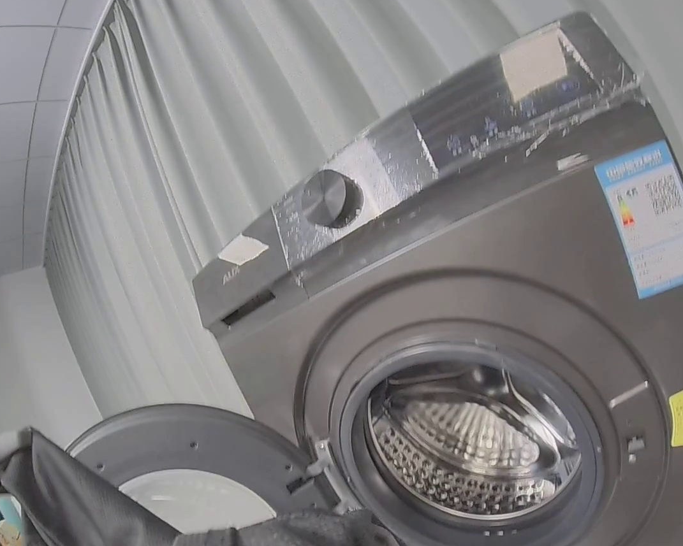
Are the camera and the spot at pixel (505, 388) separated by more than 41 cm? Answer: yes
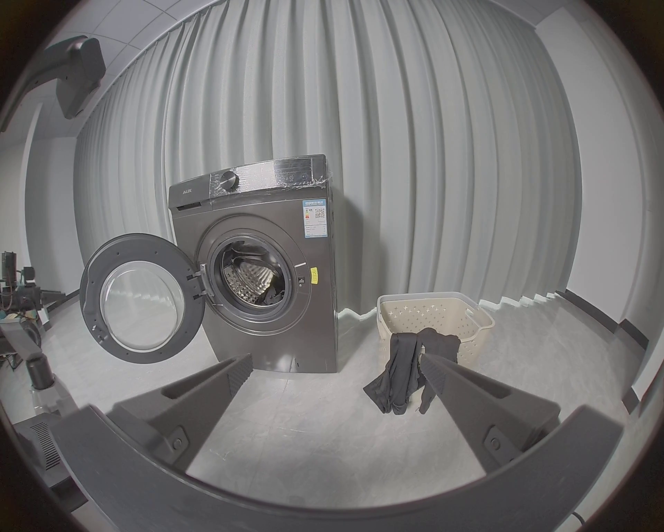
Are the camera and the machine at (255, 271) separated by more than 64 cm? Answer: yes
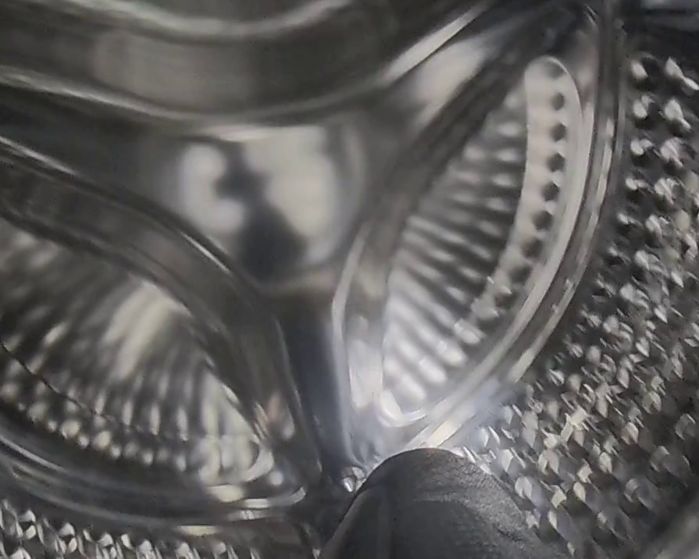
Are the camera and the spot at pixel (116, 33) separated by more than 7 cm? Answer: yes
